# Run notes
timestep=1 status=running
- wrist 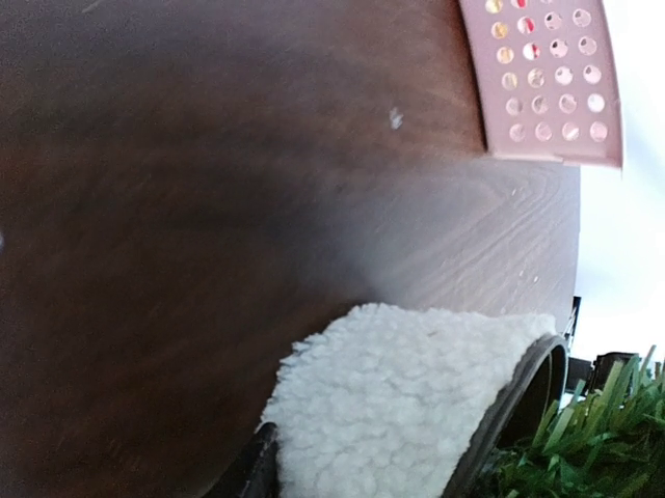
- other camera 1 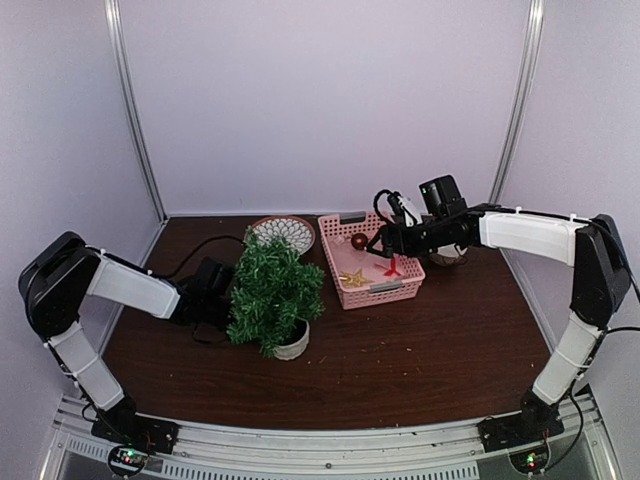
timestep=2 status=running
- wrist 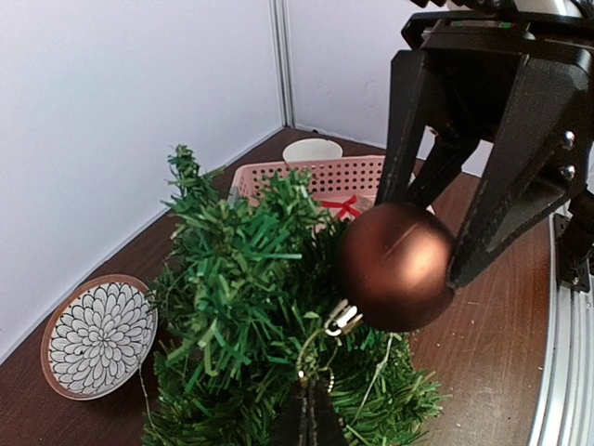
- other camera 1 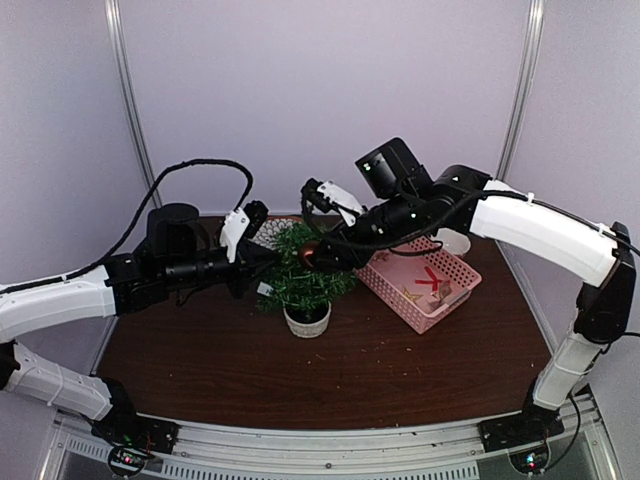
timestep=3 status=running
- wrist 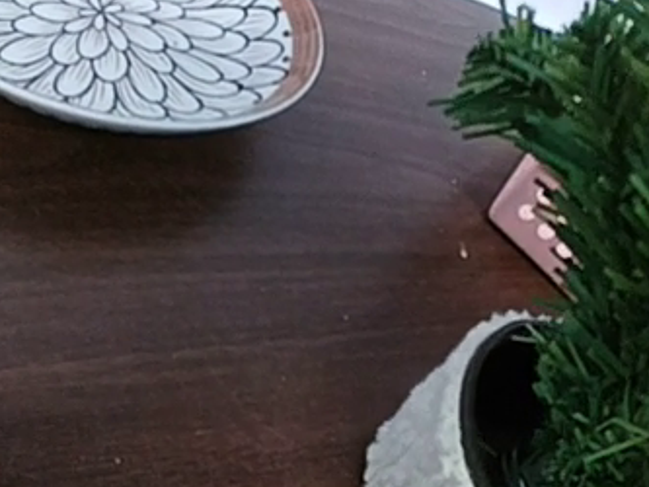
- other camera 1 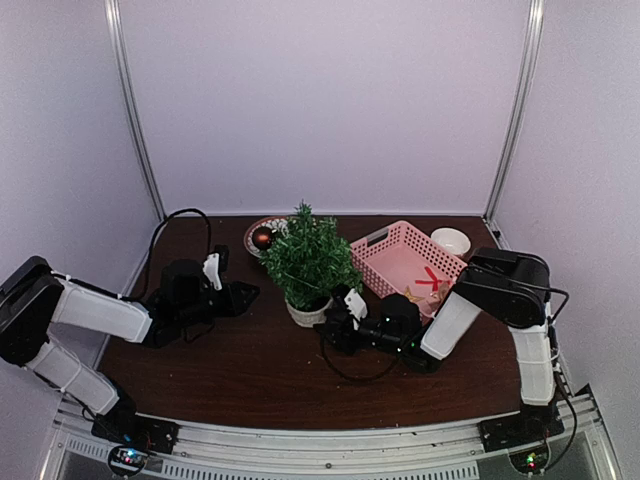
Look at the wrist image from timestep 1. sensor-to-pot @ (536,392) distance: 119 millimeters
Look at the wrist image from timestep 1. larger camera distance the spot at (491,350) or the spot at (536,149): the spot at (536,149)
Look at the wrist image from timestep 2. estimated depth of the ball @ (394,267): 95 millimeters
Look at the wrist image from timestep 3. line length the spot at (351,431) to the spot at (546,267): 173 millimeters
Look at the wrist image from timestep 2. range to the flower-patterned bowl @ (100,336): 373 millimeters
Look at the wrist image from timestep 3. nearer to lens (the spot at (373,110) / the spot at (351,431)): the spot at (351,431)
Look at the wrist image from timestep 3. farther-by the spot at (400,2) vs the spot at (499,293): 158 millimeters
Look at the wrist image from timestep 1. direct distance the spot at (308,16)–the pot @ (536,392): 161 millimeters
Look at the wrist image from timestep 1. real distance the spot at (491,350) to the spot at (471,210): 131 millimeters
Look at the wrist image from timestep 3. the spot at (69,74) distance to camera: 255 millimeters
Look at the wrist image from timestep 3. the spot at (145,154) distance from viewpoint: 263 millimeters
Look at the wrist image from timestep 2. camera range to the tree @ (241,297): 108 millimeters
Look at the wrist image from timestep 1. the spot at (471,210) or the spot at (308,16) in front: the spot at (308,16)
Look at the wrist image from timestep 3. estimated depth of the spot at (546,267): 350 millimeters
